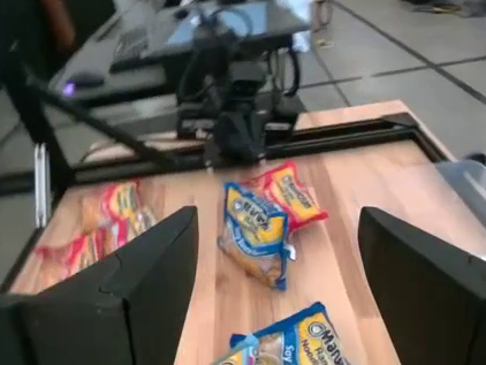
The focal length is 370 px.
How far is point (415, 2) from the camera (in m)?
4.529
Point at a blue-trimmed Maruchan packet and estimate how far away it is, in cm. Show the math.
Location: (253, 236)
Edge pixels: (239, 264), (274, 202)
Span in the image = √((274 − 239)² + (264 − 202)²) = 71 px
Physical span ≈ 10.1 cm
Distance = focal length × physical span / span in the image = 370 × 10.1 / 71 = 52.6 cm
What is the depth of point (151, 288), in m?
0.067
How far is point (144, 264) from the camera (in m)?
0.069
